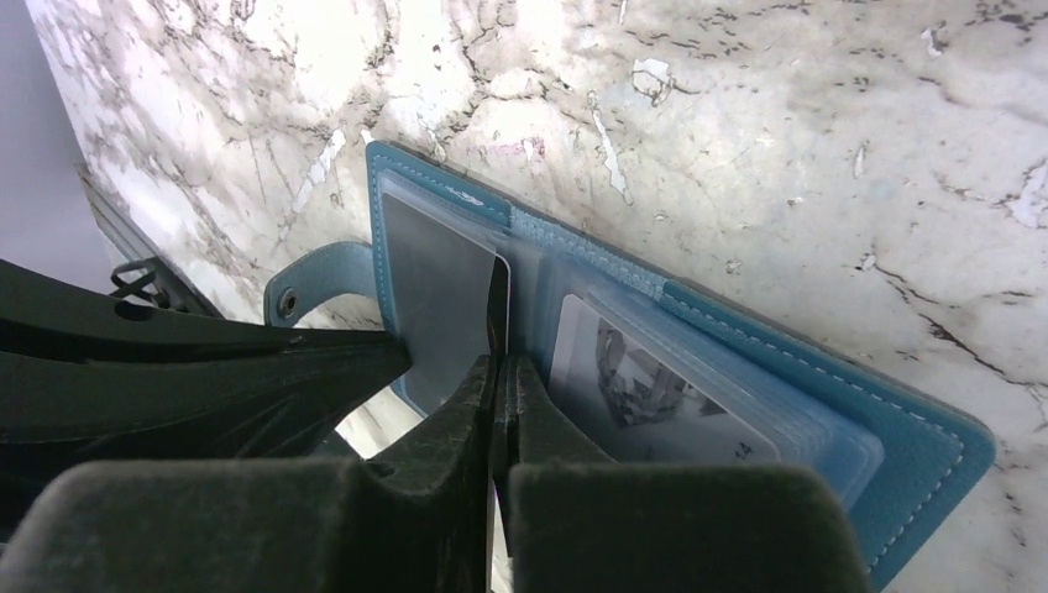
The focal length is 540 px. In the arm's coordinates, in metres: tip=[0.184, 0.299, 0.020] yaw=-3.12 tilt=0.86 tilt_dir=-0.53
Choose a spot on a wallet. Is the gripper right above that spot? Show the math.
Wallet: at (688, 383)
Where the gripper would land: (523, 355)
Gap right in the image: about 0.053 m
Gap up in the image: about 0.019 m, after correcting for the viewing angle (in raw pixels, the point is below the landing spot)
Image right, in the arm's axes = (cos(yaw), sin(yaw)) = (cos(-3.12), sin(-3.12)) = (-1.000, -0.022)
Image up, in the arm's axes = (-sin(yaw), cos(yaw)) = (0.022, -1.000)
Move = gap right * image right + gap up * image up = 0.053 * (-1.000, -0.022) + 0.019 * (0.022, -1.000) = (-0.053, -0.020) m
Goal = tip + move = (0.184, 0.299) + (-0.053, -0.020) = (0.131, 0.279) m
Distance to move = sqrt((-0.053)^2 + (-0.020)^2) = 0.057 m
Lined up (within 0.02 m)? 0.057 >= 0.02, so no
